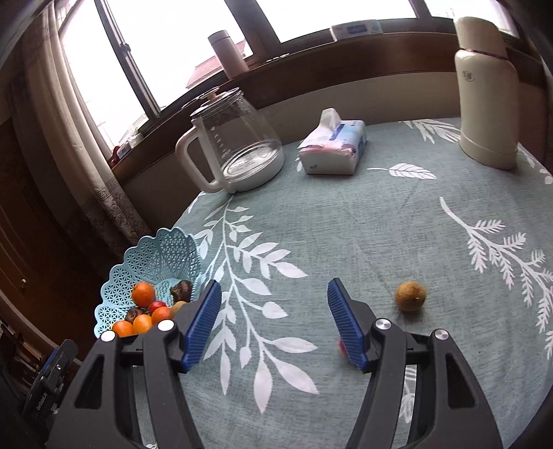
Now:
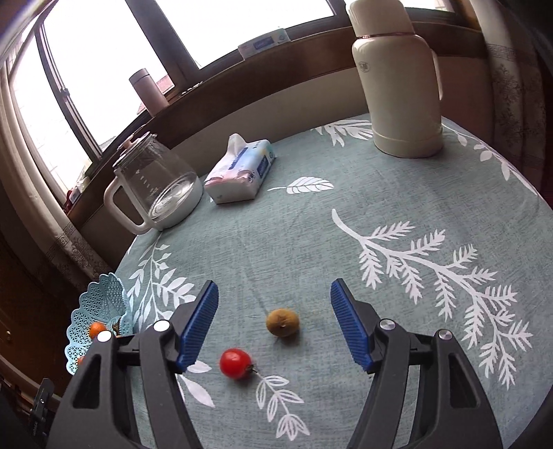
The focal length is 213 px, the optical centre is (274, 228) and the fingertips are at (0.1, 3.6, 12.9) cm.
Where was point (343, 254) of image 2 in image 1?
[454, 238]
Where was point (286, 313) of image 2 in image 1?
[418, 285]
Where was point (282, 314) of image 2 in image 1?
[417, 285]
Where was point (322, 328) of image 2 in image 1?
[442, 305]
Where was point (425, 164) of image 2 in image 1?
[506, 175]
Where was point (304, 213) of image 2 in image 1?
[414, 196]
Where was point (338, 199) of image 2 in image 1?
[443, 189]
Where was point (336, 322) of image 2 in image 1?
[453, 299]
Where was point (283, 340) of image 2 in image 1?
[406, 315]
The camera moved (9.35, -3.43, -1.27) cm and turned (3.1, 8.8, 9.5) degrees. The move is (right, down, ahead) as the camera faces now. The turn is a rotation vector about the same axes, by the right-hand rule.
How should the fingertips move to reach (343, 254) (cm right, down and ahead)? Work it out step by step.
In image 1: (454, 238)
Lens distortion: too large to triangulate
Estimated depth ≈ 20.4 cm
Right of the camera ≈ 6.8 cm
Down from the camera ≈ 2.6 cm
From the fingertips = (right, down, depth) - fingertips = (6.8, 2.6, 20.4) - (0.1, 3.6, 12.9) = (6.7, -1.0, 7.5) cm
Between the fingers? no
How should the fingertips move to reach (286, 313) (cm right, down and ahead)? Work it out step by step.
In image 1: (418, 285)
Lens distortion: too large to triangulate
Estimated depth ≈ 16.9 cm
Right of the camera ≈ 1.0 cm
Down from the camera ≈ 7.2 cm
From the fingertips = (right, down, depth) - fingertips = (1.0, 7.2, 16.9) - (0.1, 3.6, 12.9) = (0.9, 3.6, 4.0) cm
Between the fingers? no
